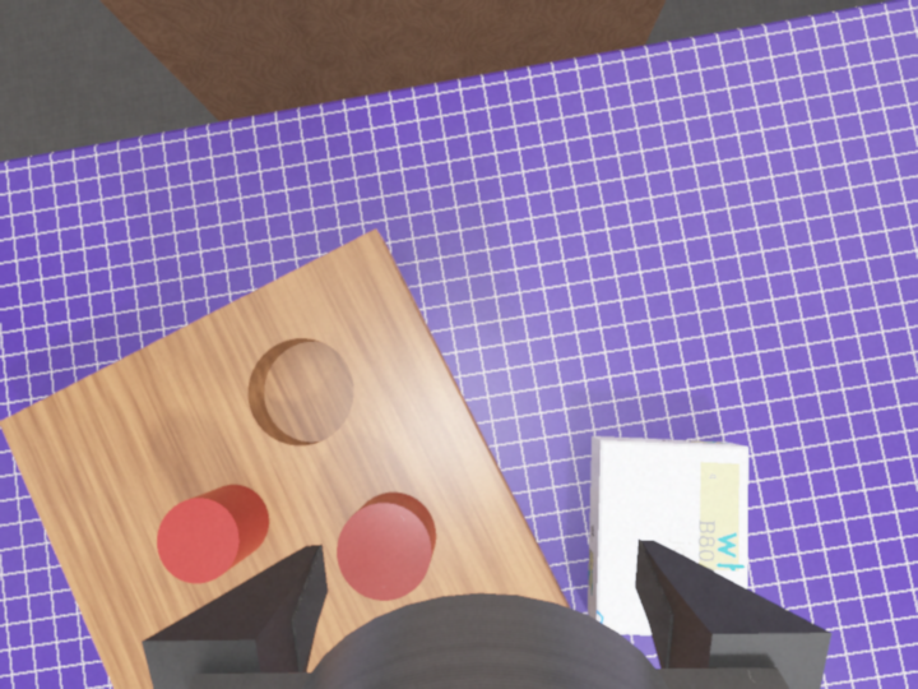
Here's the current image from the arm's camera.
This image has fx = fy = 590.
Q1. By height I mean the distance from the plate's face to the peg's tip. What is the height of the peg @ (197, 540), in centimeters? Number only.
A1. 2.5

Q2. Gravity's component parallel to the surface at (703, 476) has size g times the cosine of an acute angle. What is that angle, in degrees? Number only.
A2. 90

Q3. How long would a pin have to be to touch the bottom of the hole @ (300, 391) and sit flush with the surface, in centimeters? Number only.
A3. 1.5

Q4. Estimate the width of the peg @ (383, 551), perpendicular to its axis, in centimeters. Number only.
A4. 2.9

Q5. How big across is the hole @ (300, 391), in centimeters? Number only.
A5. 3.8

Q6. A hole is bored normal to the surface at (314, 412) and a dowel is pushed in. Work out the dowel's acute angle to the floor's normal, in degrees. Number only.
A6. 0

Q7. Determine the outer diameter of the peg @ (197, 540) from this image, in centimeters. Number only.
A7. 2.5

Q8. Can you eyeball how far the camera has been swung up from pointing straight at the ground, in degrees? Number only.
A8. 5

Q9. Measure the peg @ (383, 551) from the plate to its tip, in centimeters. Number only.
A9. 2.0

